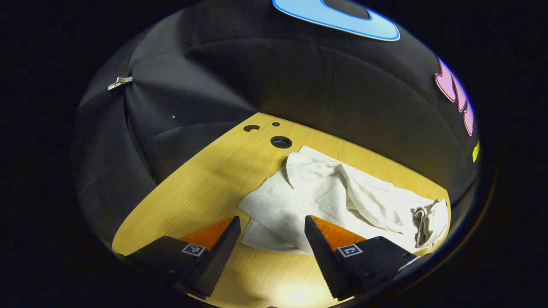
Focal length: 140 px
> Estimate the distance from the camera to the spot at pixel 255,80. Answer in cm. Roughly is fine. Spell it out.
Thirty-two centimetres.
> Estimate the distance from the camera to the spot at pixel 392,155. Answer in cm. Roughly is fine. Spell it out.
Thirty-one centimetres.
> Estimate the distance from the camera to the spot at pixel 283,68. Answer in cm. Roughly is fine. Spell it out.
Twenty-six centimetres.
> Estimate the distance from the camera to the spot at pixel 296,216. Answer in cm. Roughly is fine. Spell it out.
Seventeen centimetres.
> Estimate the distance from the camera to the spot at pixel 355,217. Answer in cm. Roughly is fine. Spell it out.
Seventeen centimetres.
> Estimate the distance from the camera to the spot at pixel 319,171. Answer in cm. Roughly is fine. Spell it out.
Twenty-two centimetres.
